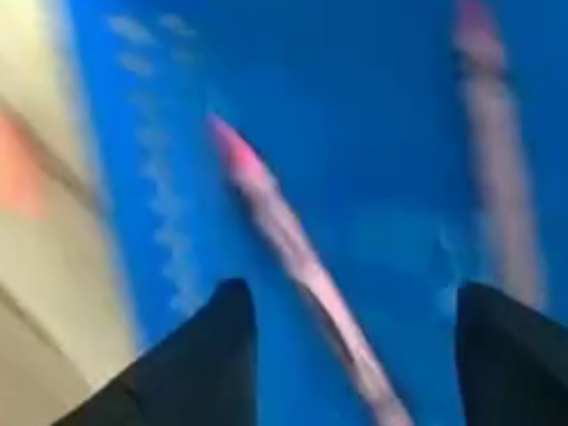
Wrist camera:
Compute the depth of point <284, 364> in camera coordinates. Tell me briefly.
Somewhere near 8 inches.
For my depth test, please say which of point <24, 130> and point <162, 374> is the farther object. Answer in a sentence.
Point <24, 130> is further.
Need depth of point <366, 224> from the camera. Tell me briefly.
7 inches, roughly.
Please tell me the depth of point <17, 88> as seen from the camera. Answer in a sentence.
The depth is 7 inches.
